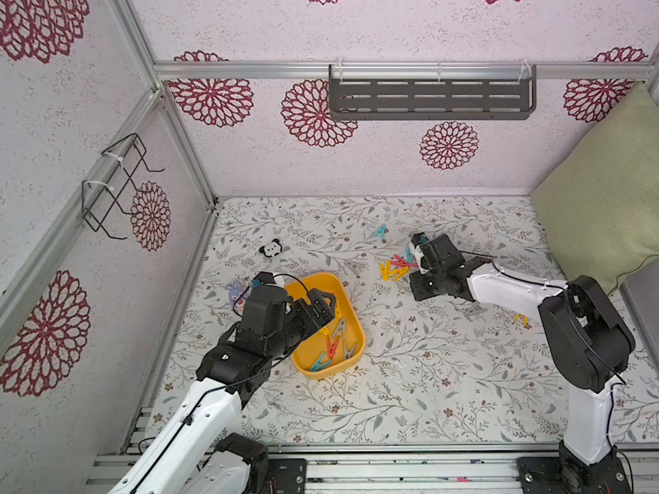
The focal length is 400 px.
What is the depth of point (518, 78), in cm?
95.2
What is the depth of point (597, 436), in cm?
60.5
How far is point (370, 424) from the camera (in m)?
0.83
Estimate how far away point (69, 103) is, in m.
0.72
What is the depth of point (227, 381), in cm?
53.2
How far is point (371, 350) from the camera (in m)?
0.93
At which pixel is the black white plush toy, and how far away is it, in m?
(270, 249), 1.090 m
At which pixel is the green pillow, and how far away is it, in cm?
(635, 188), 86.5 cm
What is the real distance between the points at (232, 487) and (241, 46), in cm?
88.4
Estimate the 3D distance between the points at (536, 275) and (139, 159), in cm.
100.2
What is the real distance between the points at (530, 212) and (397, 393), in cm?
67.7
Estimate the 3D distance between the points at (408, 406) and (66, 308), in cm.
67.9
